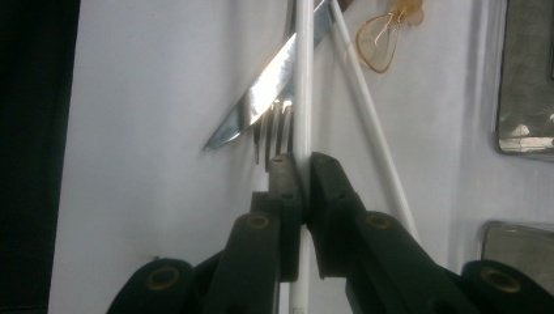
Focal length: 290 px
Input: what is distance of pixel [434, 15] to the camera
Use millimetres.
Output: Approx. 178 mm
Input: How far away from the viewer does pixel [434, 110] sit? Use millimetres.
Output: Approx. 176 mm
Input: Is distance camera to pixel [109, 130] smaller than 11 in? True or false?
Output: True
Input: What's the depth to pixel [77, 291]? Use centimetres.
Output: Approx. 13.4 cm
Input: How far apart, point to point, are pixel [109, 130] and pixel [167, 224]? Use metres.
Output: Approx. 0.054 m
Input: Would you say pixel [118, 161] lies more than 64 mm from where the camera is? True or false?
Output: True
